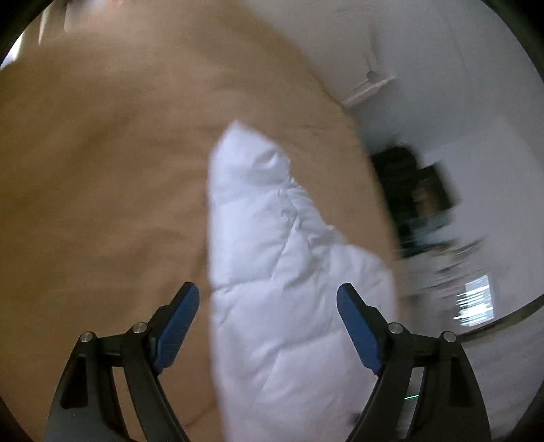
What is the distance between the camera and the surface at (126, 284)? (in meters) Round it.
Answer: Maybe 0.11 meters.
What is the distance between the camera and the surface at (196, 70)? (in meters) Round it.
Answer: Maybe 0.25 meters.
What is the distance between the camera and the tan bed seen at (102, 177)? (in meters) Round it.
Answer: Maybe 0.12 meters.
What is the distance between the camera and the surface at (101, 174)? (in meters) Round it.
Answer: Maybe 0.12 meters.
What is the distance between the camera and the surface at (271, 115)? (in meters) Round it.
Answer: Maybe 0.36 meters.
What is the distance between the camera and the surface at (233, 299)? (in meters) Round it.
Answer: Maybe 0.16 meters.
